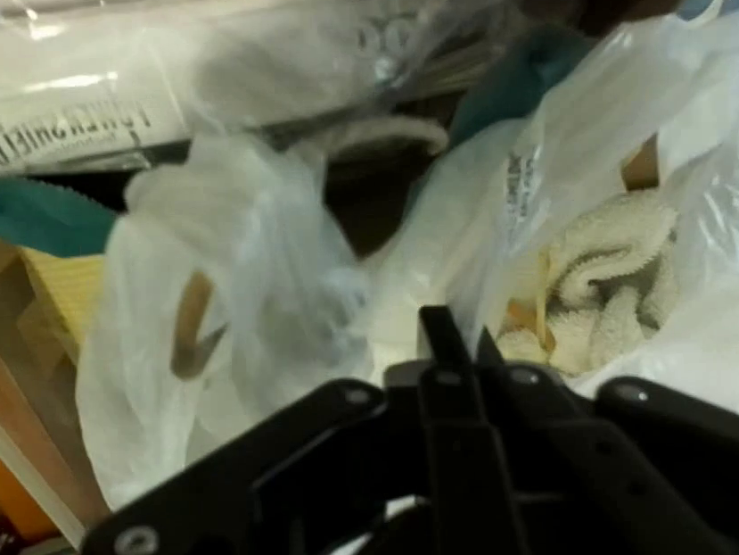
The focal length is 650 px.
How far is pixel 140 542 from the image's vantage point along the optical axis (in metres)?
0.08

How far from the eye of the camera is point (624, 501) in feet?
0.29

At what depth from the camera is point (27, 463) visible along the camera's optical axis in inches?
11.47

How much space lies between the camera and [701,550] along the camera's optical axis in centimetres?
7.7

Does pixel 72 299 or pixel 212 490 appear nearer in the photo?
pixel 212 490

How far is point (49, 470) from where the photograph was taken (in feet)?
1.00

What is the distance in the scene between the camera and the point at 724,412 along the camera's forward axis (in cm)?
11.9

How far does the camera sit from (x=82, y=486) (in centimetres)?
32.4

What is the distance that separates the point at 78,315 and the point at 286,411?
0.48 metres

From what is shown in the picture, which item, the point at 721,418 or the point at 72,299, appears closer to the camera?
the point at 721,418

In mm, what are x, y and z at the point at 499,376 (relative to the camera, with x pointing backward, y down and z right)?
(-130, 19, 25)

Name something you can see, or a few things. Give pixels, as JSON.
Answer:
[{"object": "fluffy pale cloth", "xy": [617, 277]}]

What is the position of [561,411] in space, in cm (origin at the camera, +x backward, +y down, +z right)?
(-11.8, 2.4, 3.4)

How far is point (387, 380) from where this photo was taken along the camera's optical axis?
138 mm

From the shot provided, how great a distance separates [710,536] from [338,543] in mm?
61

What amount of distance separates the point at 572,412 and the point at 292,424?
0.160 feet

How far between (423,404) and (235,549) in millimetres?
45
